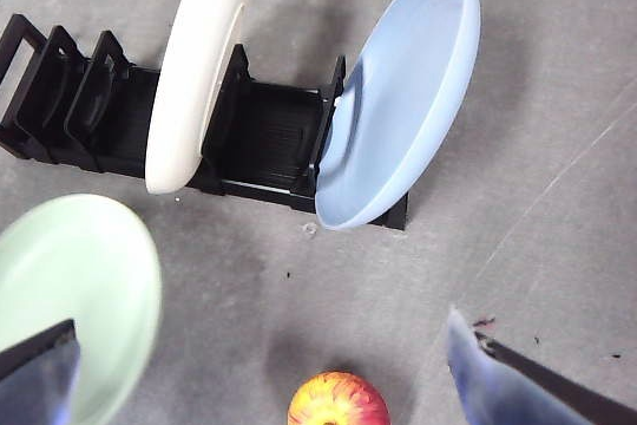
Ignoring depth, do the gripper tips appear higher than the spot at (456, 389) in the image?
Yes.
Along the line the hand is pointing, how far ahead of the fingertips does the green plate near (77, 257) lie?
It's 30 centimeters.
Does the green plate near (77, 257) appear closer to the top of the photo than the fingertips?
Yes.
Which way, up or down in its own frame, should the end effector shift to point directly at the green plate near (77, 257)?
Shift down.
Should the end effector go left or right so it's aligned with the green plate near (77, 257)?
The green plate near (77, 257)? left.
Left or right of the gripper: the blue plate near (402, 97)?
It's right for the blue plate near (402, 97).
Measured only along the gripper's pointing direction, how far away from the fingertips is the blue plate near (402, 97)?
Around 30 centimeters forward.
